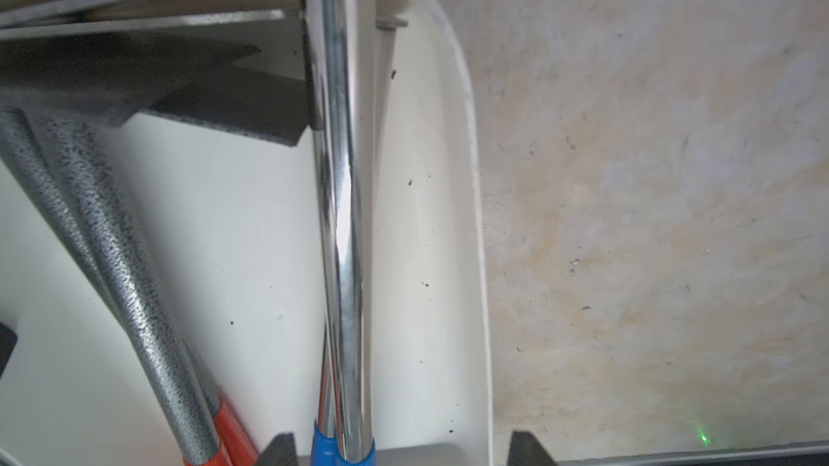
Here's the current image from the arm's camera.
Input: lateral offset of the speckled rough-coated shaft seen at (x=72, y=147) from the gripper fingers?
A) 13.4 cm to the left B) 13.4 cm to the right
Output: A)
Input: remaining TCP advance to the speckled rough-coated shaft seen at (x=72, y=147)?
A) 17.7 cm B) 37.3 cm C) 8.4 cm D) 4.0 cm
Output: C)
